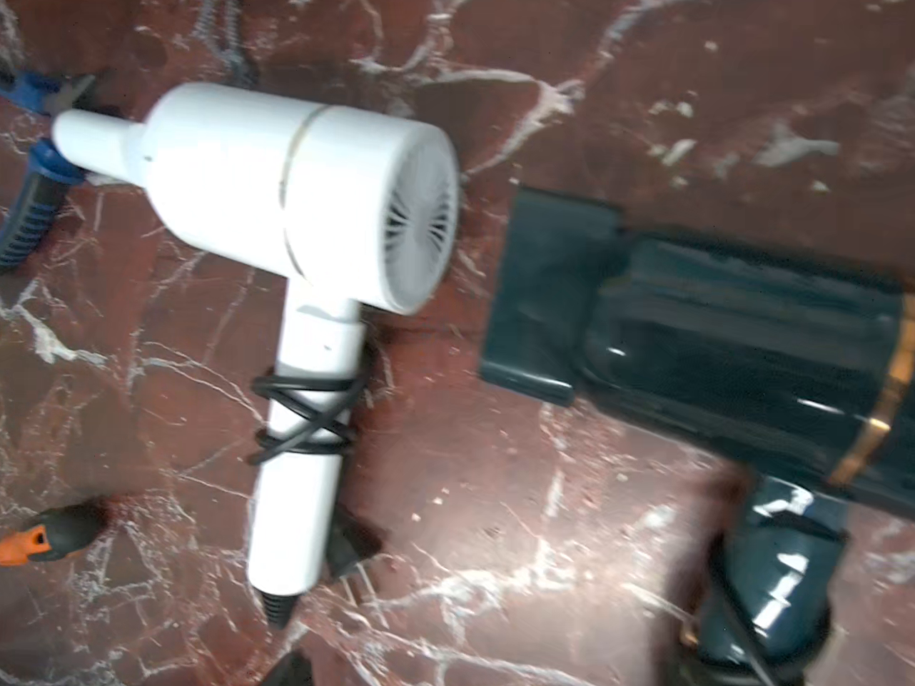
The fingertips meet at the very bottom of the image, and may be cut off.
1. How far left or right should I steer the arm to line up with the dark teal hair dryer at (811, 365)?
[a] left: 8.7 centimetres [b] right: 8.7 centimetres
b
2. how far up or down should you move the gripper, in its own frame, to line up on the dark teal hair dryer at (811, 365)?
[a] down: 3.8 centimetres [b] up: 3.8 centimetres
b
3. How much more forward travel do the fingers need to be level with the dark teal hair dryer at (811, 365)?
[a] 11.3 centimetres [b] 43.8 centimetres [c] 22.3 centimetres [d] 5.8 centimetres
d
